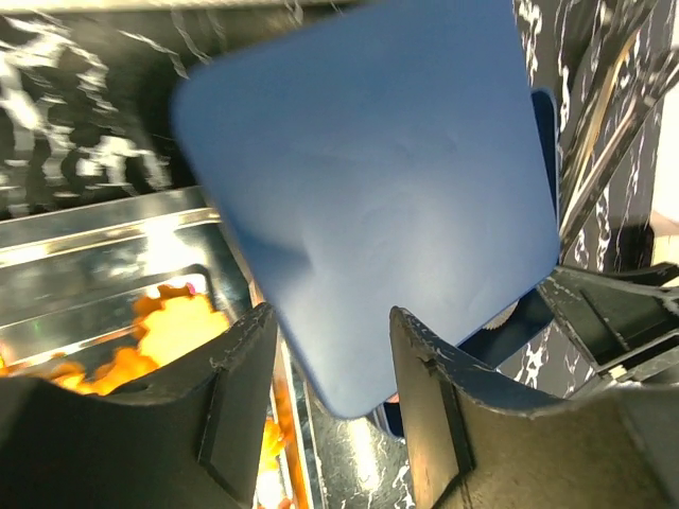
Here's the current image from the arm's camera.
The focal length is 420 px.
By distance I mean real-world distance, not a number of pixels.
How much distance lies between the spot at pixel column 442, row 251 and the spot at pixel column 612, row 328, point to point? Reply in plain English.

15.1 cm

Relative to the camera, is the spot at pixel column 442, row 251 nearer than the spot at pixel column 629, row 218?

yes

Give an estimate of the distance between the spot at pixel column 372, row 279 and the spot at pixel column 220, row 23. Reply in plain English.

Straight line: 14.6 cm.

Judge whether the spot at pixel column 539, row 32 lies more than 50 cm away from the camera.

no

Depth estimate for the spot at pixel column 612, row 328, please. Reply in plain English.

Maybe 27.6 cm.

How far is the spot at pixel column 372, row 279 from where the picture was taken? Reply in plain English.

The camera is 20.2 cm from the spot at pixel column 372, row 279.

